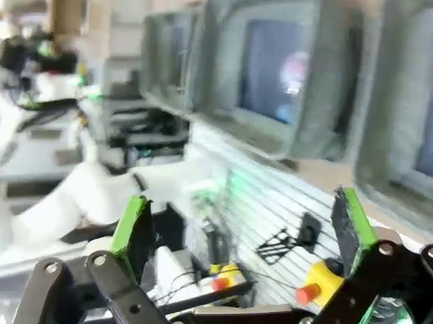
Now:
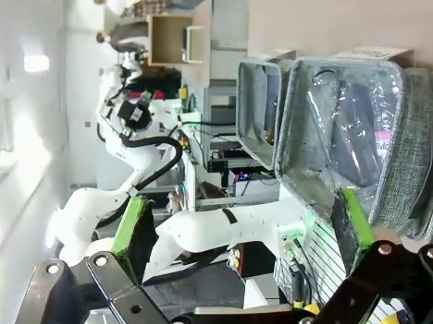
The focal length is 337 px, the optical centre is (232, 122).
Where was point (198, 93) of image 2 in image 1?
[97, 66]
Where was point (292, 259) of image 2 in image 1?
[205, 219]
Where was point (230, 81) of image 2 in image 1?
[131, 57]
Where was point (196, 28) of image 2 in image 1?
[97, 0]
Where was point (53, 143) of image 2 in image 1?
out of view
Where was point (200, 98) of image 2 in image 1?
[99, 70]
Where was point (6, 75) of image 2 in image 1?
out of view
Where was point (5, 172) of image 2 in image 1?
out of view
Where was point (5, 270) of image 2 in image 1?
out of view
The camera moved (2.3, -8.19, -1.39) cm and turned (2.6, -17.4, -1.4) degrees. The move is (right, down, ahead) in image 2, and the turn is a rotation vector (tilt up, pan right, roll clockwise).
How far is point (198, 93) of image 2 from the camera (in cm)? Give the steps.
In image 1: (97, 66)
Lens distortion: too large to triangulate
Depth ≈ 228.0 cm
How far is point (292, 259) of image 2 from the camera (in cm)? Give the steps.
In image 1: (205, 219)
Lens distortion: too large to triangulate
Depth ≈ 96.4 cm
